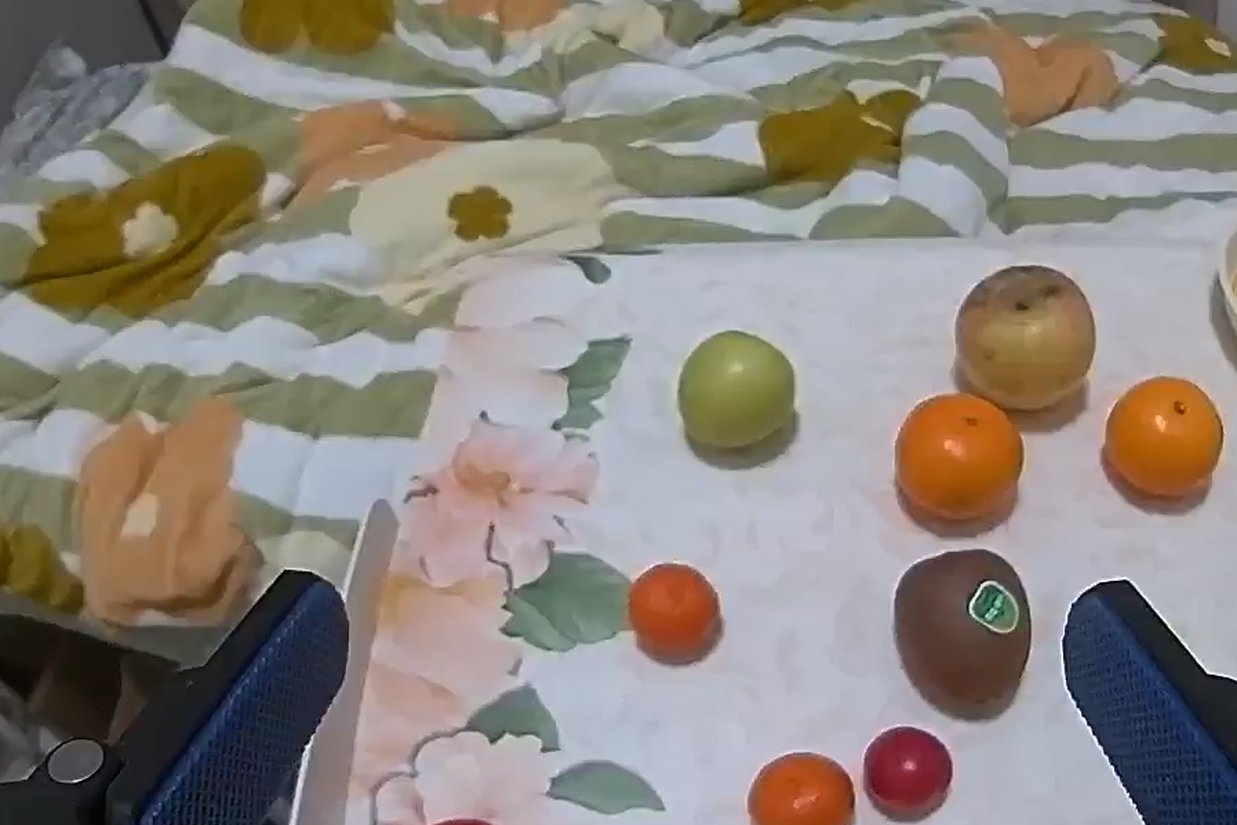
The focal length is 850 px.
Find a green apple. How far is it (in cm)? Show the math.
Pixel: (734, 386)
Edge pixels: (677, 391), (795, 391)
Size in the image = 795 - 677 = 118 px
Actual size: about 5.3 cm
Depth = focal length * actual size / size in the image = 850 * 5.3 / 118 = 38.2 cm
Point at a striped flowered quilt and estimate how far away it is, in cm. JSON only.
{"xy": [152, 386], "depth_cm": 70.4}
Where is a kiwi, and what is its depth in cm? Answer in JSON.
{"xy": [957, 604], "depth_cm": 29.5}
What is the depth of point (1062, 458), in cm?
38.8
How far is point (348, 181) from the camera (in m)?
0.866
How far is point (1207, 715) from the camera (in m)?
0.076
